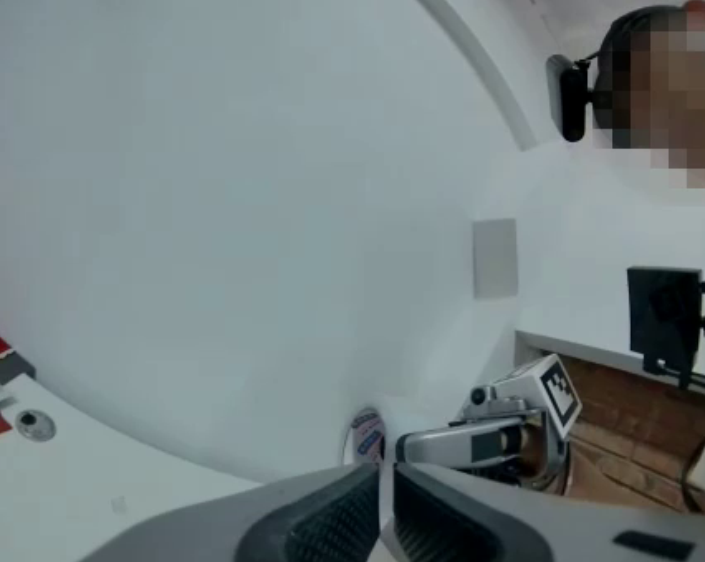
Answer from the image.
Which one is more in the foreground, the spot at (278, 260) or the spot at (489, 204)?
The spot at (278, 260)
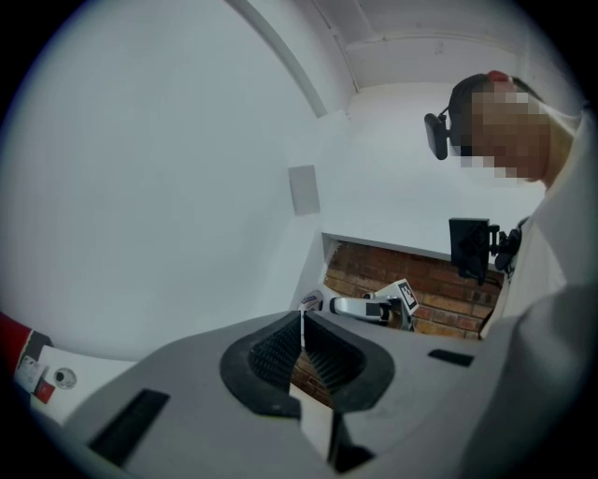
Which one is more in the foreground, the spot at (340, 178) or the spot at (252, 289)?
The spot at (252, 289)
